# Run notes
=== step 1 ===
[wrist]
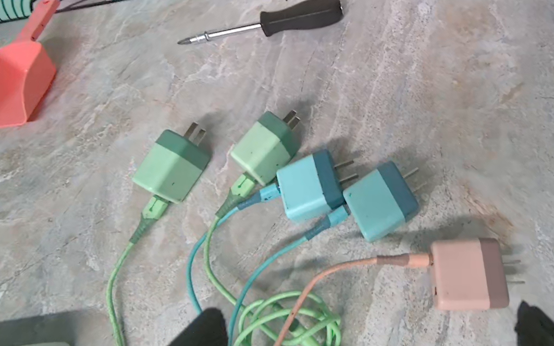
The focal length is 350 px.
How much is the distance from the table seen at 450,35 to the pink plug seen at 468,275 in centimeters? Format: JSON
{"value_cm": 21.4}
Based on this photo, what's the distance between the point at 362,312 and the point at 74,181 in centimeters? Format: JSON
{"value_cm": 28.7}
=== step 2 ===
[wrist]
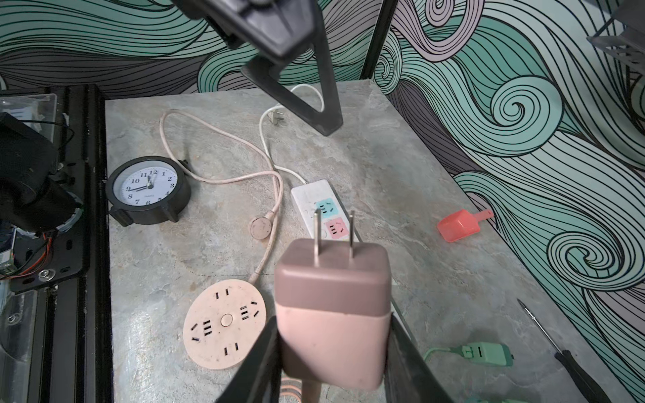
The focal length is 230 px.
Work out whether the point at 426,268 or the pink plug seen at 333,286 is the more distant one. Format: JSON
{"value": "point at 426,268"}
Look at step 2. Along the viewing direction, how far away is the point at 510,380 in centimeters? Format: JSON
{"value_cm": 36.6}
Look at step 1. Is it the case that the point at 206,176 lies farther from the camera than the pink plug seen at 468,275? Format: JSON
{"value": true}
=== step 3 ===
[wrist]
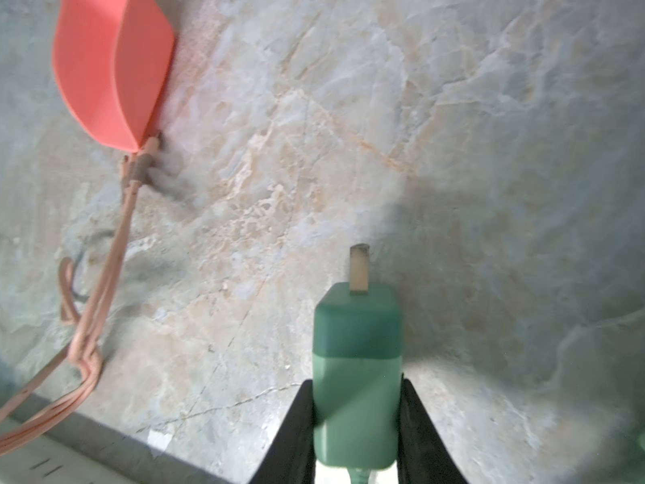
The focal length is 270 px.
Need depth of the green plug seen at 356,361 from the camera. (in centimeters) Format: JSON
{"value_cm": 7.3}
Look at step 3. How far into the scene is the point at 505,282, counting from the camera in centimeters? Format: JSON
{"value_cm": 9.6}
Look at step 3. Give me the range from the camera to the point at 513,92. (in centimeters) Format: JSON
{"value_cm": 9.5}
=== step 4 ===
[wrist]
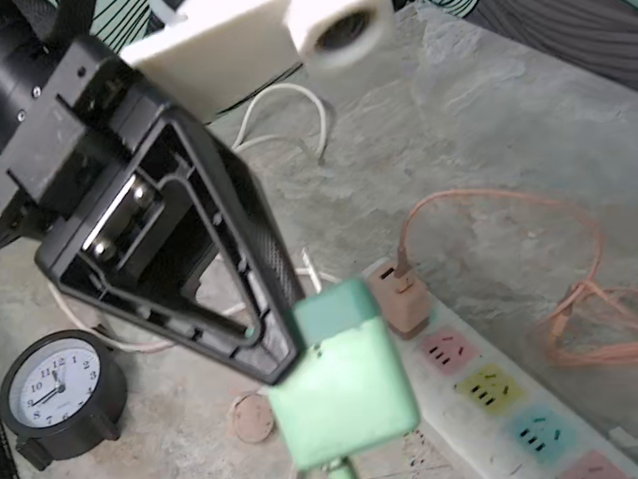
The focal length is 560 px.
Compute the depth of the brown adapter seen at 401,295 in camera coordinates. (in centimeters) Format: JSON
{"value_cm": 42.4}
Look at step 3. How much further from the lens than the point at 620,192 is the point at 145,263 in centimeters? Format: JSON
{"value_cm": 9.9}
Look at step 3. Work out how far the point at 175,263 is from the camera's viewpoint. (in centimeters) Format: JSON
{"value_cm": 16.9}
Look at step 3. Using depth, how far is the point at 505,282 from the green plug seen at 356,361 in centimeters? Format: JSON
{"value_cm": 6.6}
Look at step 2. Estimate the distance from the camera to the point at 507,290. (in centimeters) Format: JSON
{"value_cm": 45.3}
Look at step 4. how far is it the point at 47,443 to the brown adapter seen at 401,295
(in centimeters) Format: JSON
{"value_cm": 30.8}
